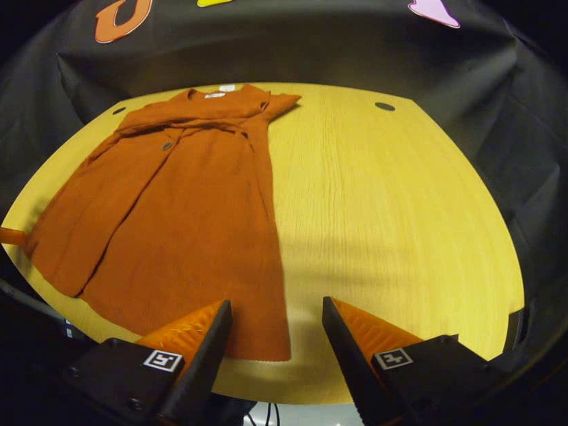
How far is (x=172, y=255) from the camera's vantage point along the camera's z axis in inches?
7.61

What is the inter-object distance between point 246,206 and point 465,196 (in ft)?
1.098

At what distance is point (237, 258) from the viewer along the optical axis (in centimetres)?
19.7

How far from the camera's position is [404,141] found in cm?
35.3

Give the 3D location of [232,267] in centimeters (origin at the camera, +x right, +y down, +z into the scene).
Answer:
(-4.7, 5.6, 19.1)

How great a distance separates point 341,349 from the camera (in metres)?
0.095

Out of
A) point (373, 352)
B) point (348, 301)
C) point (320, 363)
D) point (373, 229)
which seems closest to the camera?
point (373, 352)

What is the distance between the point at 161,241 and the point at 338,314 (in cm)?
18.5

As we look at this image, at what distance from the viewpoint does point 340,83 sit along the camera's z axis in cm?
54.1

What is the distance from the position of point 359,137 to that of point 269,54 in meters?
0.419

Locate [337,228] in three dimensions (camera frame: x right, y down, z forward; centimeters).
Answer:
(5.6, 1.8, 22.4)

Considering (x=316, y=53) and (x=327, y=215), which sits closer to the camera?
(x=327, y=215)

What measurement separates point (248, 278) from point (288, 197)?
0.377ft

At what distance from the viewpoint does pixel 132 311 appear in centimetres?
14.9

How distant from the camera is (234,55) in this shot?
1.539 feet

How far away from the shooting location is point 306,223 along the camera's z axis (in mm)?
228

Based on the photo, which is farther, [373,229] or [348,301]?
[373,229]

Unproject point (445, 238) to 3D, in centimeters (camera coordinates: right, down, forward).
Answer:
(19.7, 3.6, 21.1)

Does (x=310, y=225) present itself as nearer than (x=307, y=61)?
Yes

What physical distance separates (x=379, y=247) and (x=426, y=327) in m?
0.110

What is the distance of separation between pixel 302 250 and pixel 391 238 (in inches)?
3.88

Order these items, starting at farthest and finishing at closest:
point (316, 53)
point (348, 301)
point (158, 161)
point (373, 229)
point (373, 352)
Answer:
point (316, 53) > point (158, 161) > point (373, 229) > point (348, 301) > point (373, 352)

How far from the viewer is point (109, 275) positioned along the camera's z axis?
0.169 metres
